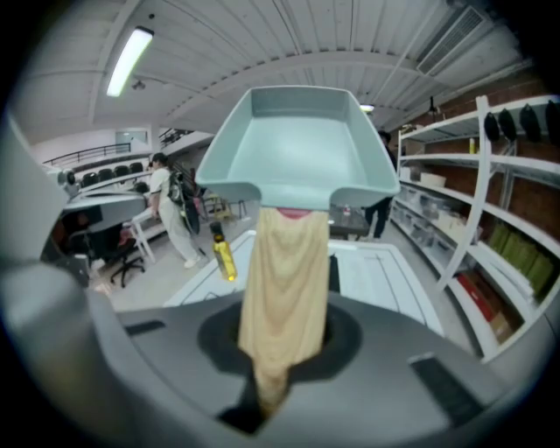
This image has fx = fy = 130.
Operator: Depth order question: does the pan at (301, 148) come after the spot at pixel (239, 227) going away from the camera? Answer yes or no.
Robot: No.
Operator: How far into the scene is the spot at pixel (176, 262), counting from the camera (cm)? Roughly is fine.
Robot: 175
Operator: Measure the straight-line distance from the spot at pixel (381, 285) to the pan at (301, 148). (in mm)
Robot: 478
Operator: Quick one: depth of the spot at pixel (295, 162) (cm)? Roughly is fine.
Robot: 12
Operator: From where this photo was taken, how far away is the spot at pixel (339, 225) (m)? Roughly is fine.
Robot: 1.09
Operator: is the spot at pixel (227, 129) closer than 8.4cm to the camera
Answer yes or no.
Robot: No.
